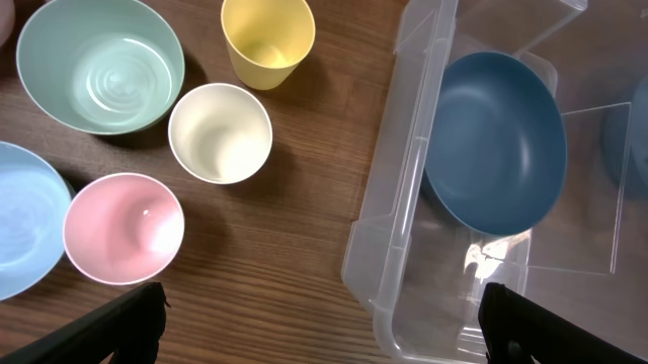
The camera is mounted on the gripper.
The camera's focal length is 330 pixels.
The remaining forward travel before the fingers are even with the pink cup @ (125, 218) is 17.9 cm.
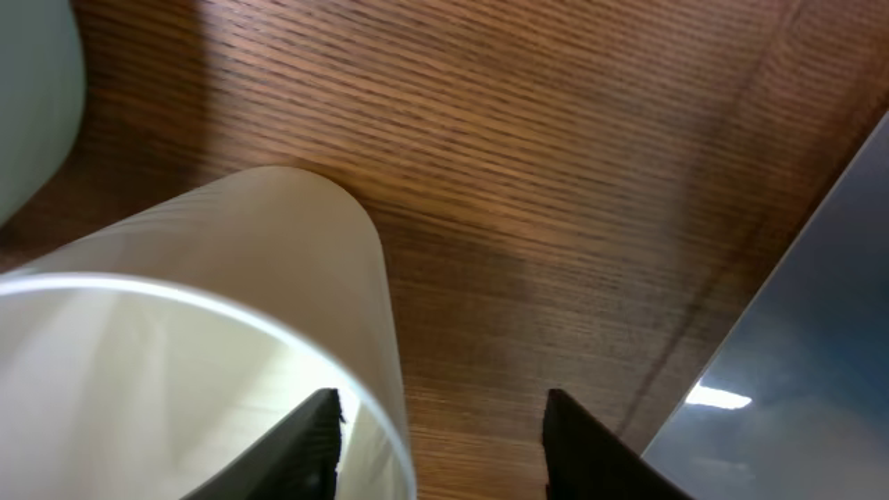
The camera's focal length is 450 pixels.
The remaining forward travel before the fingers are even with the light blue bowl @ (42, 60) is 4.0 cm.
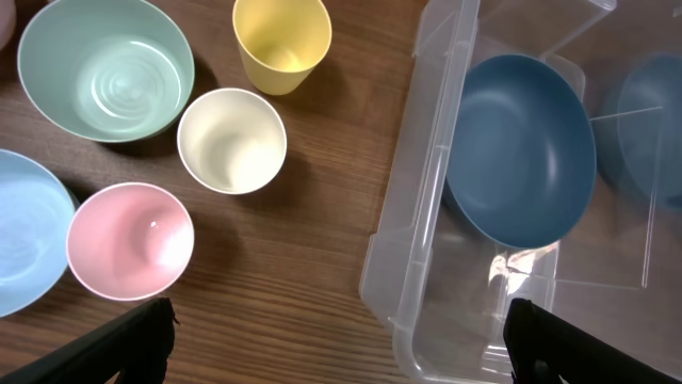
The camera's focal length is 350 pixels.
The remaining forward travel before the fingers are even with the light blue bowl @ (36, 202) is 18.0 cm.
